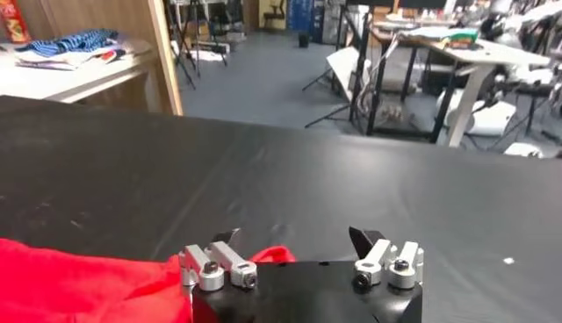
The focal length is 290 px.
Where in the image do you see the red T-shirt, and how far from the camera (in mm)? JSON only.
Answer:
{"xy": [88, 282], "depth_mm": 238}

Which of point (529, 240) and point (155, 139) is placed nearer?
point (529, 240)

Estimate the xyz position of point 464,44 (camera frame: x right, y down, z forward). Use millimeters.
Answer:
(850, -568, 1334)

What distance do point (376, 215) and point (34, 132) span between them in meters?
0.578

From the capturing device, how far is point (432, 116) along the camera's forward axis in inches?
106.46

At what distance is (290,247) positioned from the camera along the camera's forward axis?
301mm

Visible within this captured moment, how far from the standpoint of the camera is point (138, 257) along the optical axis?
28.5 centimetres

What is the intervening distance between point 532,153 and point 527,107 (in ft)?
5.983

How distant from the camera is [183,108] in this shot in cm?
275.3

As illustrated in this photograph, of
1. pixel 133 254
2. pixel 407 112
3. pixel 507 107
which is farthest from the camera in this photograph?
pixel 407 112

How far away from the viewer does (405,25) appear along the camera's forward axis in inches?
89.53

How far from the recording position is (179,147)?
470 mm

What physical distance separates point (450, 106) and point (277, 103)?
1.538 metres

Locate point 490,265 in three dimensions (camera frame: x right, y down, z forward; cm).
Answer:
(20.8, 9.9, 28.7)

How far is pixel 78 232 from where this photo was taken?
0.311 metres

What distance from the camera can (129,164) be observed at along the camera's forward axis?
424 mm

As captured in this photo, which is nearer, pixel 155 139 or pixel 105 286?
pixel 105 286

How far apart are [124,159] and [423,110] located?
9.644 feet
